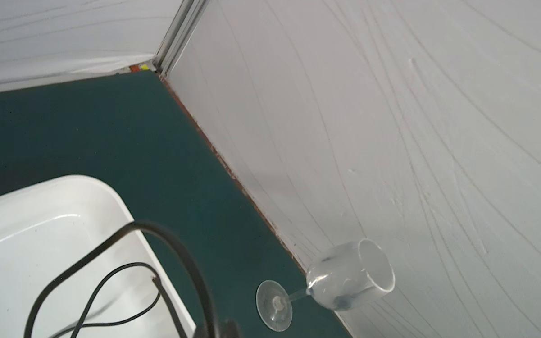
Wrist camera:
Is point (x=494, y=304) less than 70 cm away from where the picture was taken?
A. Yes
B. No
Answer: A
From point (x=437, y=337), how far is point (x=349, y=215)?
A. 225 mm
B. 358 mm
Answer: A
